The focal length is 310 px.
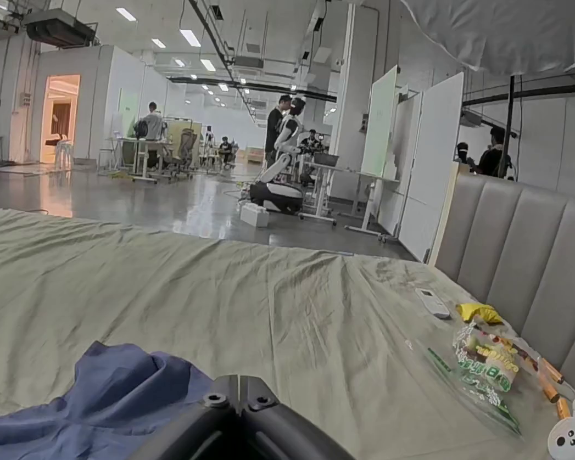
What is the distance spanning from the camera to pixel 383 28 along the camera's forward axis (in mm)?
5352

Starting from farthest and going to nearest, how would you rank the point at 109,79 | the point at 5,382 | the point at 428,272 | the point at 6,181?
the point at 109,79 → the point at 6,181 → the point at 428,272 → the point at 5,382

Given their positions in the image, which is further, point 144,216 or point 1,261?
point 144,216

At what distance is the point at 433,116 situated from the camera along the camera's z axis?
2.806 m

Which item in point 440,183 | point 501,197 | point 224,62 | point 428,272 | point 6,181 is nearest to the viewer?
point 501,197

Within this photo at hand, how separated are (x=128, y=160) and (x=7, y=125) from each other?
320.2 centimetres

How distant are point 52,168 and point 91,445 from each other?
689.9cm

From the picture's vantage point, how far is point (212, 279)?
66.3cm

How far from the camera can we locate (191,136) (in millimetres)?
6058

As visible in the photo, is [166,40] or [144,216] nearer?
[144,216]

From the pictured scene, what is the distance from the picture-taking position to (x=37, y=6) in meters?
4.203

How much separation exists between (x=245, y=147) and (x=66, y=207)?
4765 mm

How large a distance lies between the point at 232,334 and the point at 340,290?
333 millimetres

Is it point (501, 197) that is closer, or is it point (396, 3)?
point (501, 197)

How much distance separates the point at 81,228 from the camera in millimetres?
828

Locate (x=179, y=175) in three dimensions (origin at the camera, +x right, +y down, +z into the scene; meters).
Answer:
(-2.152, -1.112, 5.955)

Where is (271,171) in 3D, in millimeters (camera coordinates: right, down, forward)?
(-207, -771, 4067)

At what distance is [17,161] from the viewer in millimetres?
5223

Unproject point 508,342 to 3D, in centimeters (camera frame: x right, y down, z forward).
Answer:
(39.4, 18.5, 44.0)

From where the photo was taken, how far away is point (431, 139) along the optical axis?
2.820 meters

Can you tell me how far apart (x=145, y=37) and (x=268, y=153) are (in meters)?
5.223

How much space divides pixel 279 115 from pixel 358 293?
4.052 m

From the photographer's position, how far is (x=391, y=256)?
3075mm
